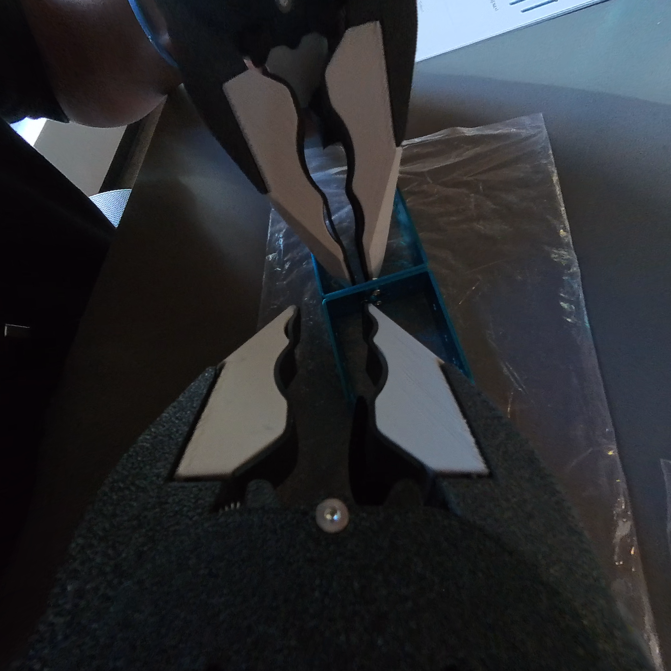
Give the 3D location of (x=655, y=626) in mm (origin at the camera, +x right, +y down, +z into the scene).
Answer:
(117, 106, 103)

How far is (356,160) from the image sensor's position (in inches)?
4.76

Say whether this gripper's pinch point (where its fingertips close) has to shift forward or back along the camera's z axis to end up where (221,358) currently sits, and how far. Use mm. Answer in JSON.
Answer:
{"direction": "forward", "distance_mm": 25}

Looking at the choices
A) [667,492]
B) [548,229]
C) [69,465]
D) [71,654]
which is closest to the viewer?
[71,654]

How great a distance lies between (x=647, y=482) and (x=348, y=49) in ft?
0.683

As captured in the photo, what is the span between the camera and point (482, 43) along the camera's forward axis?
0.202m

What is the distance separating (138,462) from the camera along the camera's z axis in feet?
0.211

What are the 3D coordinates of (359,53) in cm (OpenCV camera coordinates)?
(0.9, -10.7, 10.7)

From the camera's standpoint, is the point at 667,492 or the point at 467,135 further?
the point at 467,135

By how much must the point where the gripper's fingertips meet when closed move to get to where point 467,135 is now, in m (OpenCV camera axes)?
(0.087, -0.115, 0.031)

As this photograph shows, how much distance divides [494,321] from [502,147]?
115 mm

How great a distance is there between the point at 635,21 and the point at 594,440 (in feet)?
0.862

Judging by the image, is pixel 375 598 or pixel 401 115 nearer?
pixel 375 598

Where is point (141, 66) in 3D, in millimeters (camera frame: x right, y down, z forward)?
(-161, -223, 233)

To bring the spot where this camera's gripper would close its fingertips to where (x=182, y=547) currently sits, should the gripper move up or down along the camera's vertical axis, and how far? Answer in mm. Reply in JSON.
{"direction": "down", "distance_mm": 51}

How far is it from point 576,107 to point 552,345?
15.3 cm

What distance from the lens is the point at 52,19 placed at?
0.704 ft

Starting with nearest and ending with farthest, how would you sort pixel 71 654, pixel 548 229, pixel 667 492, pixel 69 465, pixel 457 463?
pixel 71 654, pixel 457 463, pixel 667 492, pixel 548 229, pixel 69 465

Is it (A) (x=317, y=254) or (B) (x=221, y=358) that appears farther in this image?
(B) (x=221, y=358)

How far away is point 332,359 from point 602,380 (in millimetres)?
128

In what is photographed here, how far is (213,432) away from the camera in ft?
0.234

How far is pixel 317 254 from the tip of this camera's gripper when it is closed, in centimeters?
2.9

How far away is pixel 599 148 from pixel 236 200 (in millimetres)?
231

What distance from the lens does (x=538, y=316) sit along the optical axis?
143 millimetres

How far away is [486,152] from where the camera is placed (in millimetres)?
176

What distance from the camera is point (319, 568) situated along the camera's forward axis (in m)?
0.045

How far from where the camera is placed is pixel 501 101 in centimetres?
18.5
